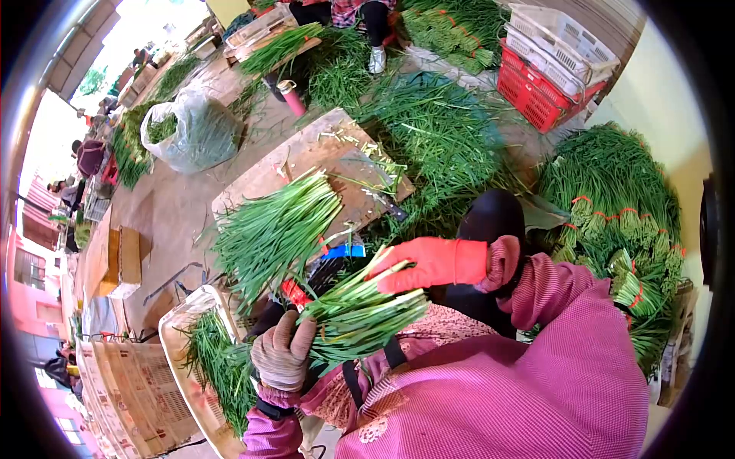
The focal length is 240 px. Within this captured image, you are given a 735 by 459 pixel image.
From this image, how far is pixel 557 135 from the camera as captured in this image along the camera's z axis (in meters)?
0.88

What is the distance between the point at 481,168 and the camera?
2.720 feet

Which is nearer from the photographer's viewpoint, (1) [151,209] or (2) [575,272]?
(2) [575,272]

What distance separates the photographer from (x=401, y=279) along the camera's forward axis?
292 mm

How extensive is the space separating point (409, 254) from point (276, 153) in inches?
25.71

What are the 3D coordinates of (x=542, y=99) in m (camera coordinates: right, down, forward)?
(0.862, -0.631, 0.727)

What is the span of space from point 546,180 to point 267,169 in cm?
114.5

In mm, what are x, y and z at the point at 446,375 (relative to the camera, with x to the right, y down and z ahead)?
(109, 184, 246)

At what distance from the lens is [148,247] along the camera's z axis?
50.69 inches

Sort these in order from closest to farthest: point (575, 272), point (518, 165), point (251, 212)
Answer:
point (575, 272) → point (251, 212) → point (518, 165)

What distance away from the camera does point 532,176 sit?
2.853 feet

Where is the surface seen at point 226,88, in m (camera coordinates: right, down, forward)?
(-1.231, -1.322, 1.592)

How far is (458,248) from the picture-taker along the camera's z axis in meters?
0.27

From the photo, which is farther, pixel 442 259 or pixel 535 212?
pixel 535 212

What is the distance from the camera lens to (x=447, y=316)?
17.53 inches

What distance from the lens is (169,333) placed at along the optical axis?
644mm

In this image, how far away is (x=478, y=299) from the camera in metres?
0.40

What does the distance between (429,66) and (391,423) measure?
5.298 ft

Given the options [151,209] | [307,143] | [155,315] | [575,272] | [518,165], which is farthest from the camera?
[151,209]

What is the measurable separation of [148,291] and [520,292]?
2.07 metres

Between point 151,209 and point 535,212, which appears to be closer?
point 535,212

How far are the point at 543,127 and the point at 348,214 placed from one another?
110.8 cm

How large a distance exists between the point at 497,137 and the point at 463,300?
0.92 m
